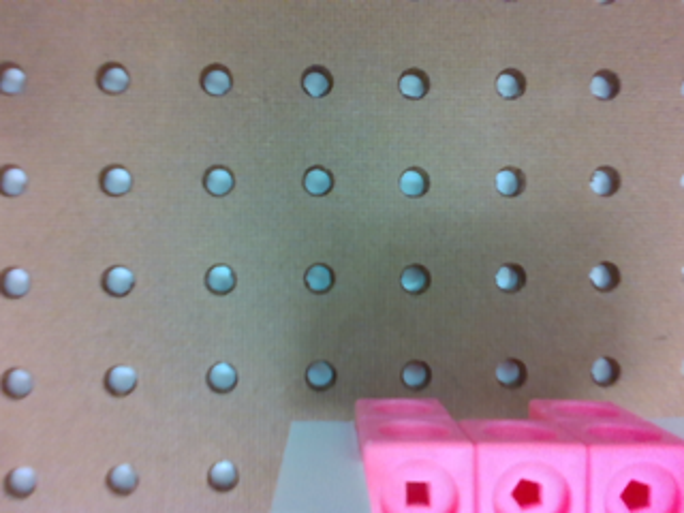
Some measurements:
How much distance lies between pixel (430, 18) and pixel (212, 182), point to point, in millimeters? 70 mm
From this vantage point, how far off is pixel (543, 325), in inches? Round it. 7 in
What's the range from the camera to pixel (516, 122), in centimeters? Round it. 17 cm
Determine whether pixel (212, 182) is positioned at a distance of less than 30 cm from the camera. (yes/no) yes
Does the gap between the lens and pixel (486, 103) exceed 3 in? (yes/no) yes
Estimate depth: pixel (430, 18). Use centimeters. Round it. 17 cm
